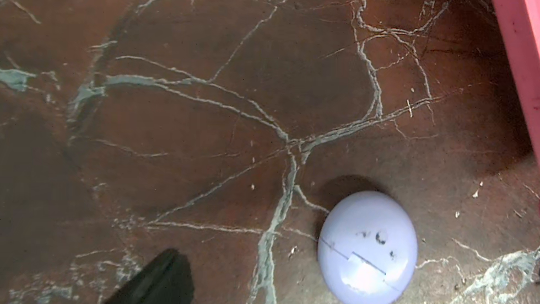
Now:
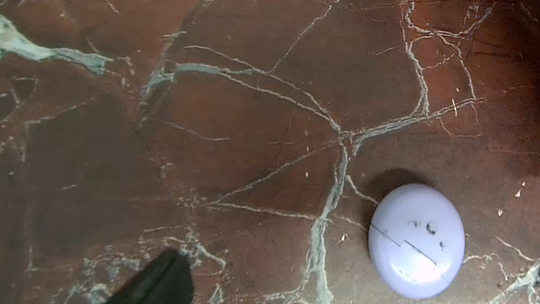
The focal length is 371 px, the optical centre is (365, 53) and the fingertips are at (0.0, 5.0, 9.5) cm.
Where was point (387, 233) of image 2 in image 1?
[334, 246]
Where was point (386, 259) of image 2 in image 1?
[335, 272]
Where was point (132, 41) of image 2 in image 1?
[56, 53]
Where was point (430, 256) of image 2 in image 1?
[379, 267]
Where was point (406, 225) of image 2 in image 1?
[355, 237]
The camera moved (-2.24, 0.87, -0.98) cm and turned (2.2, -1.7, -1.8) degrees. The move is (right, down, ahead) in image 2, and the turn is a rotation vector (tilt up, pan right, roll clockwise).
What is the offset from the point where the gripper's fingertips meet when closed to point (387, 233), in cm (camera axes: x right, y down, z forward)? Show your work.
Match in image 1: (334, 246)
Lens distortion: small
With the camera's turn undone = (334, 246) rotated by (-2.2, 1.7, 1.8) degrees = (338, 263)
Disparity in x = 338 − 387 = -49 px
Pixels from centre = 338 − 365 = -27 px
Depth = (focal length × move right − pixels from centre × move ahead) ÷ disparity = (371 × (-2.24) − (-27) × (-0.98)) ÷ (-49) = (-831.04 − 26.46) ÷ (-49) = -857.5 ÷ (-49) = 17.5 cm
Right of the camera ≈ 1.0 cm
Down from the camera ≈ 8.0 cm
Offset = (right, down, depth) − fingertips = (1.0, 8.0, 17.5) − (0.0, 5.0, 9.5) = (1.0, 3.0, 8.0) cm
Would closing now pinch that exact spot? no
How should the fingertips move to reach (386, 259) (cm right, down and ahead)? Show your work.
Match in image 1: (335, 272)
Lens distortion: small
With the camera's turn undone = (335, 272) rotated by (-2.2, 1.7, 1.8) degrees = (338, 290)
Disparity in x = 338 − 386 = -48 px
Pixels from centre = 338 − 365 = -27 px
Depth = (focal length × move right − pixels from centre × move ahead) ÷ disparity = (371 × (-2.24) − (-27) × (-0.98)) ÷ (-48) = (-831.04 − 26.46) ÷ (-48) = -857.5 ÷ (-48) = 17.9 cm
Right of the camera ≈ 1.0 cm
Down from the camera ≈ 9.3 cm
Offset = (right, down, depth) − fingertips = (1.0, 9.3, 17.9) − (0.0, 5.0, 9.5) = (1.0, 4.3, 8.4) cm
Would closing now pinch that exact spot? no
